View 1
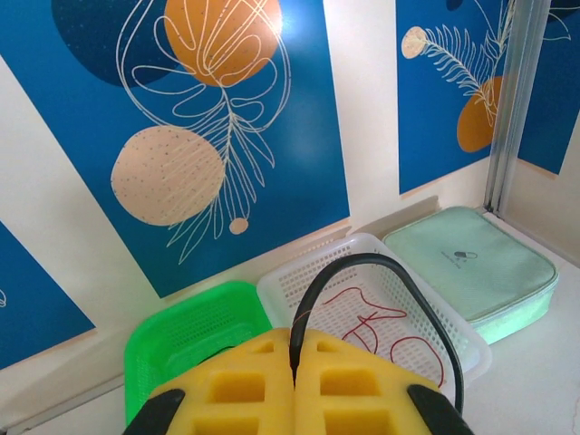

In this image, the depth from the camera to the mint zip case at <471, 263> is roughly 64.7 centimeters.
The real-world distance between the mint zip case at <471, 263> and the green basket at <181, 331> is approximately 57.0 centimeters.
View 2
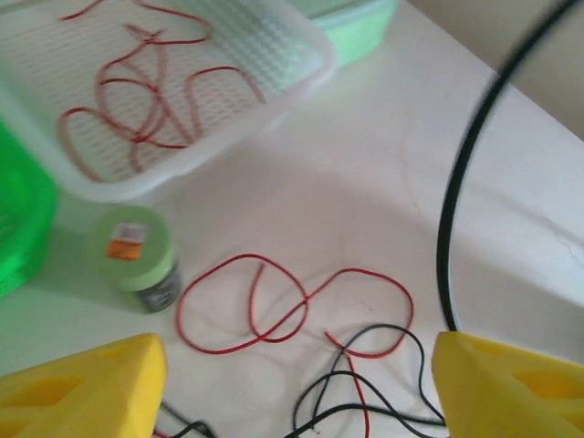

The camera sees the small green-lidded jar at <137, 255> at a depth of 21.4 centimeters.
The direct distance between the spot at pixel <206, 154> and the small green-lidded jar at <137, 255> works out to 8.7 centimeters.
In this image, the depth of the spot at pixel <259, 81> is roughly 40.8 centimeters.
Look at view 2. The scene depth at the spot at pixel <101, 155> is 34.5 centimeters.
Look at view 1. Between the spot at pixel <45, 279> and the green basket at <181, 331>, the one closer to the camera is the spot at pixel <45, 279>.
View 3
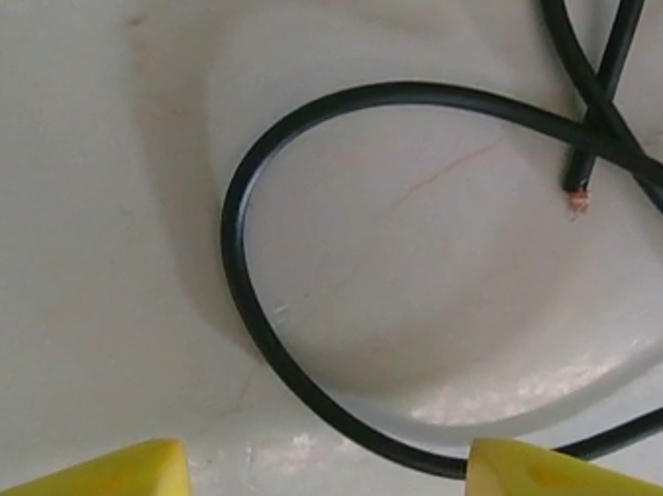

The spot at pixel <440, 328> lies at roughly 11.8 centimeters from the camera.
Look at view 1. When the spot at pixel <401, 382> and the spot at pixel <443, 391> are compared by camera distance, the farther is the spot at pixel <443, 391>.
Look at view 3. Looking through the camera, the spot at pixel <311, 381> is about 11.5 centimeters away.
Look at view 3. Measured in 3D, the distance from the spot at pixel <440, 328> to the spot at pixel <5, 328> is 6.3 centimeters.
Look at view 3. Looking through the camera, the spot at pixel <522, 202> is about 11.5 centimeters away.
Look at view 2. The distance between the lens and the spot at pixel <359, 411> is 30.0 centimeters.
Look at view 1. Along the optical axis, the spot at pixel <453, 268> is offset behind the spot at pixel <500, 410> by 11.1 centimeters.
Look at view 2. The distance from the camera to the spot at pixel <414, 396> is 31.5 centimeters.
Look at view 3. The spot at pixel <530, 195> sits 11.5 centimeters from the camera.
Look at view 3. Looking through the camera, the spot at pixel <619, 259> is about 12.0 centimeters away.
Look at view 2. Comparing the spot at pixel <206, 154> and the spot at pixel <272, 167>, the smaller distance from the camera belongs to the spot at pixel <206, 154>.
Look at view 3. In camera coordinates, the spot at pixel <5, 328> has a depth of 10.8 centimeters.
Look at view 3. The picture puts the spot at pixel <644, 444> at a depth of 12.9 centimeters.
